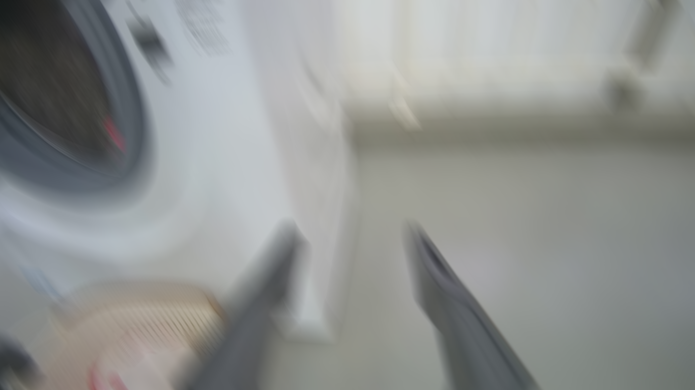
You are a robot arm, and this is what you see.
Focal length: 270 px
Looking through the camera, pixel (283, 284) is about 8.1 cm away.
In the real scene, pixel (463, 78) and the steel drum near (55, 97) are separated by 115.2 cm, point to point.
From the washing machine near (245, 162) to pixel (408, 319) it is 40.4 cm.
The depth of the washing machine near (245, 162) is 25.9 cm.
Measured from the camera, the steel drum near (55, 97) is 48.9 cm away.
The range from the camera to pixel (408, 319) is 49.6 cm.
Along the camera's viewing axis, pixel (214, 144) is 25.1 cm out.
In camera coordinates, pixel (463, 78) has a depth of 98.1 cm.
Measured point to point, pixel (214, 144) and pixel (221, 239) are 12.9 cm apart.
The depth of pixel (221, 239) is 33.2 cm.
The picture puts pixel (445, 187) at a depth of 82.0 cm.
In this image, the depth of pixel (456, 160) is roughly 93.4 cm.
